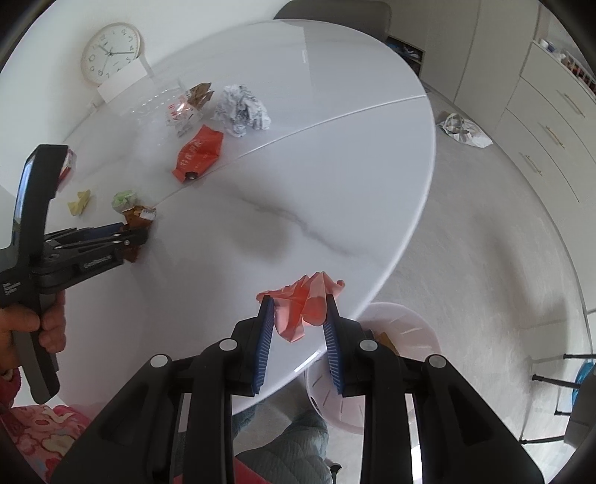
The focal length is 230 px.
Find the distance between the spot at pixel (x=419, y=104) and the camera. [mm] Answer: 249 millimetres, roughly.
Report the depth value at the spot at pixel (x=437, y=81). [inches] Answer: 47.8 inches.
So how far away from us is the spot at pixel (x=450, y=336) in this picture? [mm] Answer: 759 millimetres.
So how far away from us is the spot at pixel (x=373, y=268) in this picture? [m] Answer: About 0.177 metres from the camera.
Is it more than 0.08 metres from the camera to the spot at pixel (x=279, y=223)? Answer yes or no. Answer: Yes.
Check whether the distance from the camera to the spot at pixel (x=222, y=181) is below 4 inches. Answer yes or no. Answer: No.
